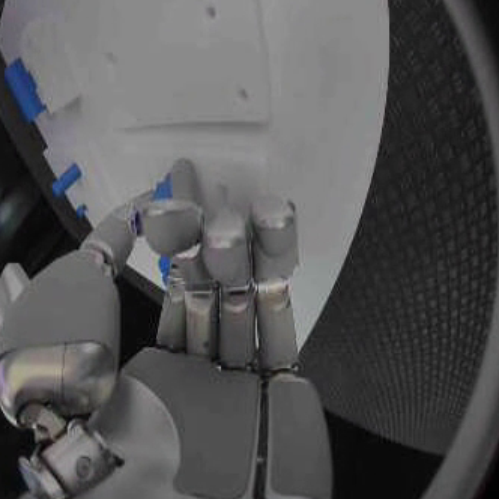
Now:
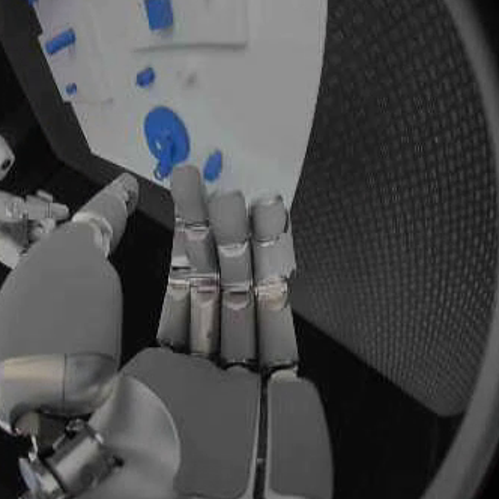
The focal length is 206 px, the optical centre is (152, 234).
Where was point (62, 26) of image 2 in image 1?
[66, 155]
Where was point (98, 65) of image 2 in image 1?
[108, 202]
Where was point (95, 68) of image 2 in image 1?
[105, 203]
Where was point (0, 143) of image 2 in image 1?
[18, 274]
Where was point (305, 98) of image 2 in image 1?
[322, 287]
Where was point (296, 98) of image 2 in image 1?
[313, 285]
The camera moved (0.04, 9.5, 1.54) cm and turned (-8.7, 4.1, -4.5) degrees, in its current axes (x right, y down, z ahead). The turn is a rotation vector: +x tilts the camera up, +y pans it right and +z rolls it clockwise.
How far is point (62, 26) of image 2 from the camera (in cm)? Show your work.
Match in image 1: (66, 155)
Lens distortion: too large to triangulate
Depth by eye ~ 20.2 cm
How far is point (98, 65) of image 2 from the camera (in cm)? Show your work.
Match in image 1: (108, 202)
Lens distortion: too large to triangulate
Depth by eye ~ 21.7 cm
